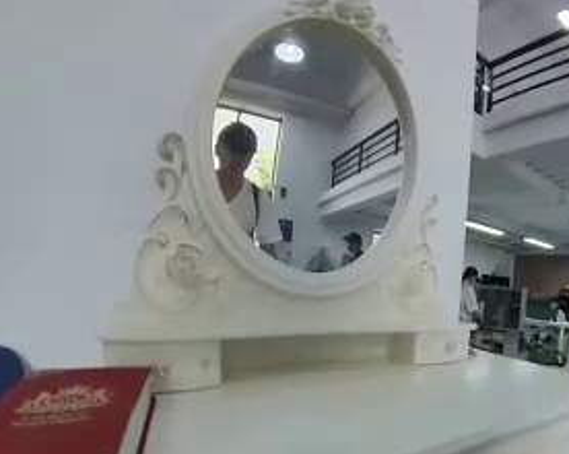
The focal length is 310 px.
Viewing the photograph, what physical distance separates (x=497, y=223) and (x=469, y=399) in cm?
510.4

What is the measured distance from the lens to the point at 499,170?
327.9 cm

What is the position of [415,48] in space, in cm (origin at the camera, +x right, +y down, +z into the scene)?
(30.8, -51.2, 80.3)

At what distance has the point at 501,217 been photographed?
4340 millimetres

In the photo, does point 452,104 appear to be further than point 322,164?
Yes

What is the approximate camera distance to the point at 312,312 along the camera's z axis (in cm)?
64.0

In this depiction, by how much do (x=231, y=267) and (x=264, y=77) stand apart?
396 millimetres

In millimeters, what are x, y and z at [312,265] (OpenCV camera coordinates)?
(56, 79, 673)

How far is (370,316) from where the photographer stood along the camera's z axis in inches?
26.52

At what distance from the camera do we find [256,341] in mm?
556

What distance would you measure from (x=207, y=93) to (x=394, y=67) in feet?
1.459

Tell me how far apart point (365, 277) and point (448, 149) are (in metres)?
0.459

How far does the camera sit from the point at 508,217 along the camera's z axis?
14.090 feet

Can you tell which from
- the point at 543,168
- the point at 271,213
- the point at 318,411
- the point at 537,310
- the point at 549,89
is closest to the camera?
the point at 318,411

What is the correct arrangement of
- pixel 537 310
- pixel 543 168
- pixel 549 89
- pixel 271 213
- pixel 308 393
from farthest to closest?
pixel 537 310
pixel 543 168
pixel 549 89
pixel 271 213
pixel 308 393

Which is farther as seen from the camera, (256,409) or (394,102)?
(394,102)

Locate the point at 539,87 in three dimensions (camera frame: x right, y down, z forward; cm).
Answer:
(241.2, -168.8, 255.4)

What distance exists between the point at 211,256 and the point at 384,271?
0.370 meters

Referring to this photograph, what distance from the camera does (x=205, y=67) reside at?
653 mm

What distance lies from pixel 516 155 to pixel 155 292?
11.599ft

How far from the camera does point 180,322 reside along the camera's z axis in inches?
22.80

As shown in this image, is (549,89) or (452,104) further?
(549,89)

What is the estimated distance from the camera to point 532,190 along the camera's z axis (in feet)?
11.656
